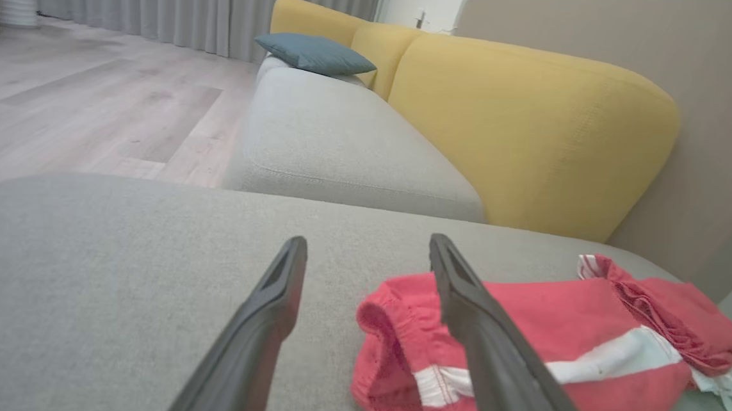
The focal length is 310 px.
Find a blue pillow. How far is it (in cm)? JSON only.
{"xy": [312, 54], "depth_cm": 150.3}
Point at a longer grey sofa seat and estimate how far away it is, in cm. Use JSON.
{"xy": [111, 265], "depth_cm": 24.2}
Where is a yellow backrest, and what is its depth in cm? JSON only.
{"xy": [549, 123], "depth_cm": 64.0}
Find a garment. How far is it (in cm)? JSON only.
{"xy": [600, 344], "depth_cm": 23.6}
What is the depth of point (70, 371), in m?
0.17
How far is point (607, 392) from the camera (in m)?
0.21
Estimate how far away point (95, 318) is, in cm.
20.2
